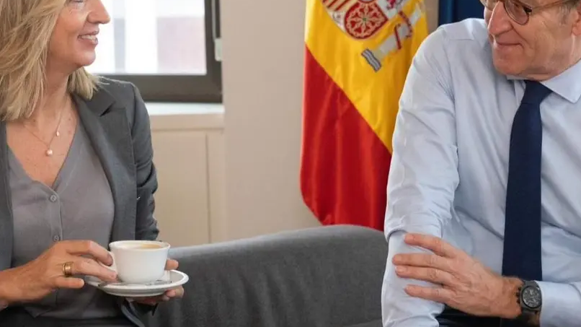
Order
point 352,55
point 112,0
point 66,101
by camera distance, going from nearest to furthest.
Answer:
point 66,101 < point 352,55 < point 112,0

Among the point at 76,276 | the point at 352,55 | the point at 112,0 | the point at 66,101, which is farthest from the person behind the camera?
the point at 112,0

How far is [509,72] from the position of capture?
1.80 meters

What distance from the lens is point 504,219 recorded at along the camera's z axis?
182 cm

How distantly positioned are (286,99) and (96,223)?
133 cm

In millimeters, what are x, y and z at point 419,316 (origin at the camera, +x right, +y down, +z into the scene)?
(210, 248, 1654)

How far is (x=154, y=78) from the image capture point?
3.49 m

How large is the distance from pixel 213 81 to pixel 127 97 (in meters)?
1.38

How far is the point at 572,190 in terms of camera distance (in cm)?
182

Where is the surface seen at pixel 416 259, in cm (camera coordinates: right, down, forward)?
(20, 16, 166)

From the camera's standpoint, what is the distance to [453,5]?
286 cm

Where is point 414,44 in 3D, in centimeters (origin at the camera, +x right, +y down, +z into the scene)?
(35, -33, 284)

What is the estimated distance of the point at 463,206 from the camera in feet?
6.12

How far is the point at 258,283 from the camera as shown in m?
2.14

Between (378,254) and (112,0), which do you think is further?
(112,0)

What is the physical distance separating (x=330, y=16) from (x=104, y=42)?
0.99m

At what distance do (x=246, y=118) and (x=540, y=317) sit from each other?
162 cm

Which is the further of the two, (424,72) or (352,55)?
(352,55)

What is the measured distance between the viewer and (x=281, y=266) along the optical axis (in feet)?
7.15

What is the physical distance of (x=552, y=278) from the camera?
72.8 inches

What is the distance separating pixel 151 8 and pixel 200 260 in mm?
1606

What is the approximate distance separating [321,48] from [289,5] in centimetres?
30

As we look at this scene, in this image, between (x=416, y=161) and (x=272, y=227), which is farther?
(x=272, y=227)
